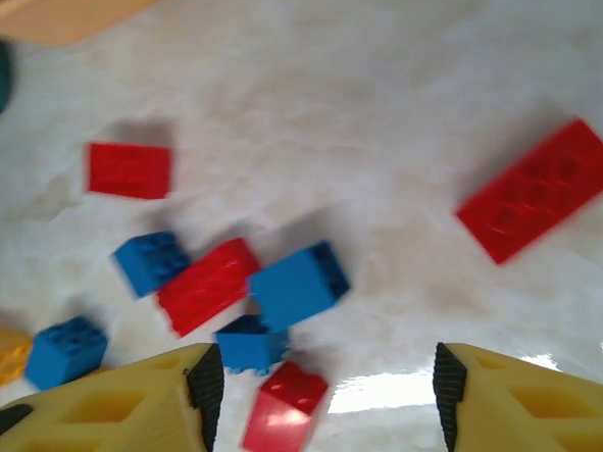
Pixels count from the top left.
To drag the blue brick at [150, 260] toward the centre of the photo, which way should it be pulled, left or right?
right
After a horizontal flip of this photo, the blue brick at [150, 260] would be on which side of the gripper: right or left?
right
